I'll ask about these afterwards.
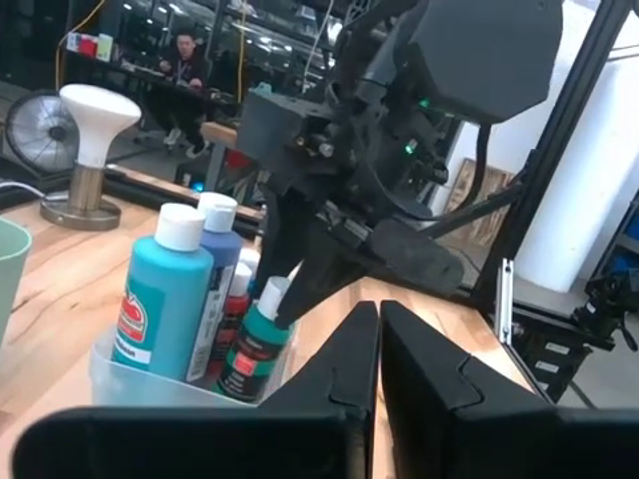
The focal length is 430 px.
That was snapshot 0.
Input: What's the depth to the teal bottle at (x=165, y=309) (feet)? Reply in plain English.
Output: Approximately 0.9 feet.
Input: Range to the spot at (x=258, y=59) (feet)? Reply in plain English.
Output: It's 11.8 feet away.
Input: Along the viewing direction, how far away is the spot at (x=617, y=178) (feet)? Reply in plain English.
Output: Around 10.7 feet.
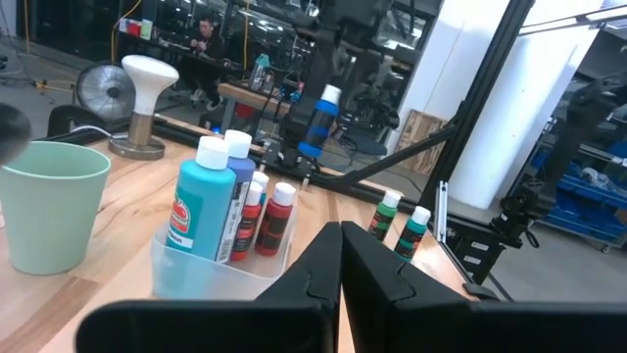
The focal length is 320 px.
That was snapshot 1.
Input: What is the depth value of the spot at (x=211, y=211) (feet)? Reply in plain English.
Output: I'd say 0.9 feet.
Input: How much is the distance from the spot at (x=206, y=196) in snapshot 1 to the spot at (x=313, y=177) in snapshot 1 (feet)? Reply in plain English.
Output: Straight line: 1.6 feet.
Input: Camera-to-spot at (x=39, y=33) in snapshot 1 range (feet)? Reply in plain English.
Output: Roughly 11.7 feet from the viewpoint.
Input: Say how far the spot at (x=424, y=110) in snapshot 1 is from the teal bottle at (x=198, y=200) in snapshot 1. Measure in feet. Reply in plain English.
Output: Somewhere around 14.3 feet.
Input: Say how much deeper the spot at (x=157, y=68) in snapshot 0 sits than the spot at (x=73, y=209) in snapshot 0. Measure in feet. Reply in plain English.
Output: I'd say 9.9 feet.
